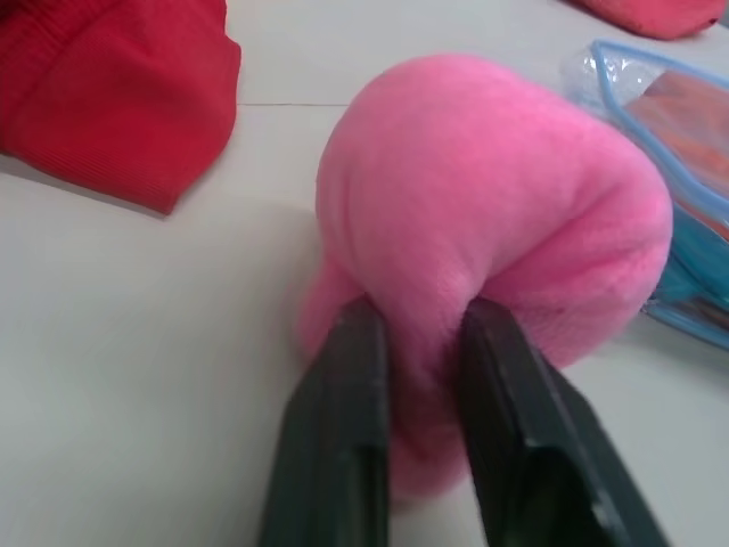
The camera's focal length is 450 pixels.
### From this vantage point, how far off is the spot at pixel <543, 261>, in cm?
The z-distance from the camera to the spot at pixel <543, 261> is 8.6 cm.

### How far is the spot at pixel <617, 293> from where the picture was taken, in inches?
From the viewpoint of this photo, the spot at pixel <617, 293> is 3.3 in away.

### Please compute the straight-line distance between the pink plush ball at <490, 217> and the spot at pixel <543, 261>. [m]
Taking depth into account, the pink plush ball at <490, 217> and the spot at pixel <543, 261> are 0.018 m apart.

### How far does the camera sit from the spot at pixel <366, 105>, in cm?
The distance between the lens and the spot at pixel <366, 105> is 8.8 cm.

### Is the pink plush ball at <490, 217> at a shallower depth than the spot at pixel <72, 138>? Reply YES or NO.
YES

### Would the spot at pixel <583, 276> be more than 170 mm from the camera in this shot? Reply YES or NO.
NO

